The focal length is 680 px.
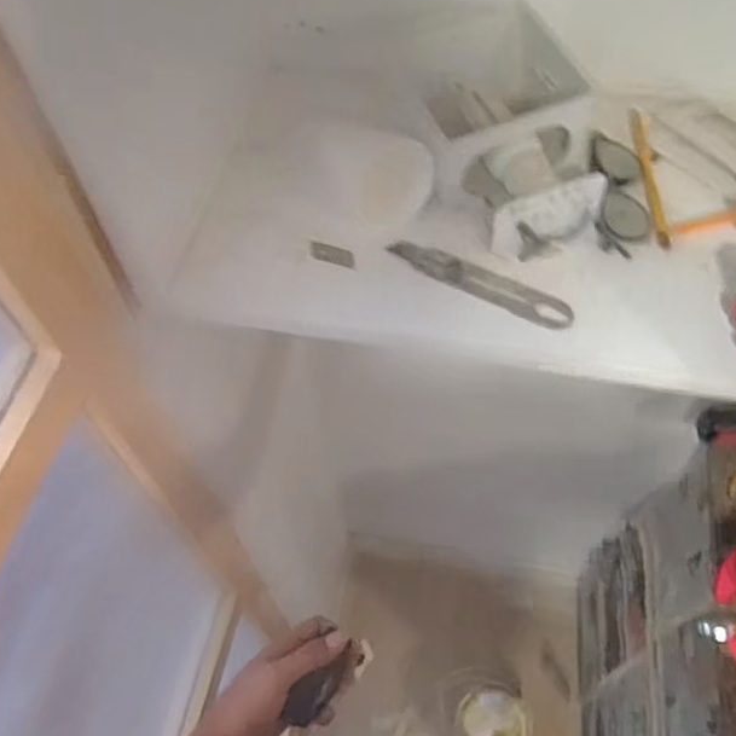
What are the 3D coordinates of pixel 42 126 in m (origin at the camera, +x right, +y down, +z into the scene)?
(-0.207, -0.154, 0.430)

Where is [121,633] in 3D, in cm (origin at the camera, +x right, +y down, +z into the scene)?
(-33.8, 36.4, 93.4)

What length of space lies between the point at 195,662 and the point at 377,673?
0.941 m

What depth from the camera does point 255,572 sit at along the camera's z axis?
1.111 meters

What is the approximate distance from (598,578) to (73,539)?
1280mm

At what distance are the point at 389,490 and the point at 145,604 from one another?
3.331 ft

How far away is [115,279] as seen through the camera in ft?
1.813

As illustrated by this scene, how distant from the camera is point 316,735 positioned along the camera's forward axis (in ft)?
5.768

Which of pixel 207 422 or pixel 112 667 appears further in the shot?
pixel 112 667

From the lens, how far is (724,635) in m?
0.897

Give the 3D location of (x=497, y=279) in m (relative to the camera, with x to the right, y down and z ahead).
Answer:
(0.106, -0.073, 0.566)

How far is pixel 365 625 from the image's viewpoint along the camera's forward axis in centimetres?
185.1

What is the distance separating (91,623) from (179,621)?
0.131m

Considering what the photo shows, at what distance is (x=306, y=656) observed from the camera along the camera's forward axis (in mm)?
571

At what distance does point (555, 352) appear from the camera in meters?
0.540

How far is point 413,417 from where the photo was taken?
75.14 inches

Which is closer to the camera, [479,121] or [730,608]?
[479,121]

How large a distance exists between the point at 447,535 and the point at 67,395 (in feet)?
5.071

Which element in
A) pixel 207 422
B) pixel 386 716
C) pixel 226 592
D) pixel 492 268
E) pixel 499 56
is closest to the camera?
pixel 492 268

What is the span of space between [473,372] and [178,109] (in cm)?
133.9

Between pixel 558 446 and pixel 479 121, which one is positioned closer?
pixel 479 121

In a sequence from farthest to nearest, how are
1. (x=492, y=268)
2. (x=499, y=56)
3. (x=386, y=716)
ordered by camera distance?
(x=386, y=716) > (x=499, y=56) > (x=492, y=268)

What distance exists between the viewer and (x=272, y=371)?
959 mm
